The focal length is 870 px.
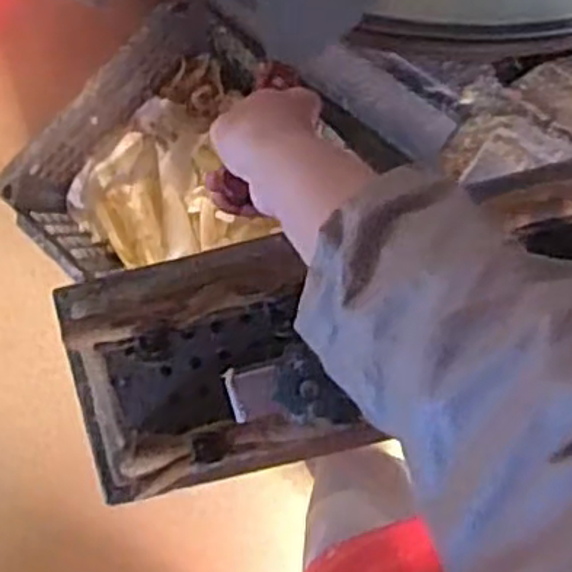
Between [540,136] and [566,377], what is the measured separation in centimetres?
52.4

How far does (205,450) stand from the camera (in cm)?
53.0

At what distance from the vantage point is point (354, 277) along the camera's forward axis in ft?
1.203

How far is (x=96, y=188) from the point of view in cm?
117.9

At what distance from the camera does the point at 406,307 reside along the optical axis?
34.9 centimetres

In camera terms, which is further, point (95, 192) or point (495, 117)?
point (95, 192)

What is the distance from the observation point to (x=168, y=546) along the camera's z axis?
139.6 cm

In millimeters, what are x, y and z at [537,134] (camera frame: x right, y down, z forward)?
(216, -131, 765)

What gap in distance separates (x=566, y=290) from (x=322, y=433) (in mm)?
263

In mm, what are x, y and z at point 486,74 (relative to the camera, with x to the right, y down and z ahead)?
(173, -183, 766)

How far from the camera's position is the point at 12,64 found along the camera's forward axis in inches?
49.00

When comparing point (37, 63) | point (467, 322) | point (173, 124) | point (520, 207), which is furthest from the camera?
point (37, 63)

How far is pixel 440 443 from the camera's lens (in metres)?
0.326

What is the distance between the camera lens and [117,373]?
1.826ft

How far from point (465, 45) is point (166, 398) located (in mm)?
316

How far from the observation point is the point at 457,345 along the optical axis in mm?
318

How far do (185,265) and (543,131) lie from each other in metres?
0.359

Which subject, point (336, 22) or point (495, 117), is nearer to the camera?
point (336, 22)

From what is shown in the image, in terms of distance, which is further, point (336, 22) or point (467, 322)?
point (336, 22)

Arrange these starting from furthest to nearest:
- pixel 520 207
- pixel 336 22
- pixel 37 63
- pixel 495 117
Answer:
1. pixel 37 63
2. pixel 495 117
3. pixel 336 22
4. pixel 520 207

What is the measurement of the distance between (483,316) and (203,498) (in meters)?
1.131

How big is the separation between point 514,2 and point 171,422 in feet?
1.175

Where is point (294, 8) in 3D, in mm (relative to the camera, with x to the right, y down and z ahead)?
(5, -184, 577)
